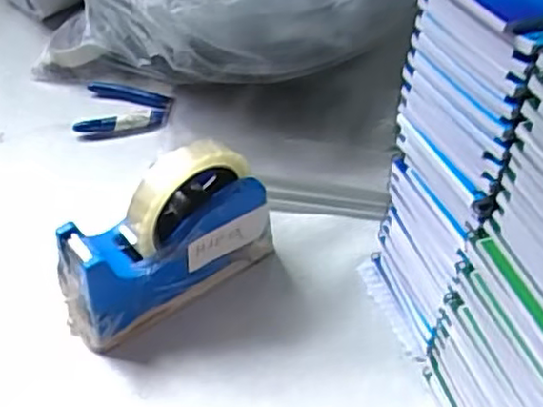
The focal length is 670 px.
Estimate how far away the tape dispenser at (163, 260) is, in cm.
48.2
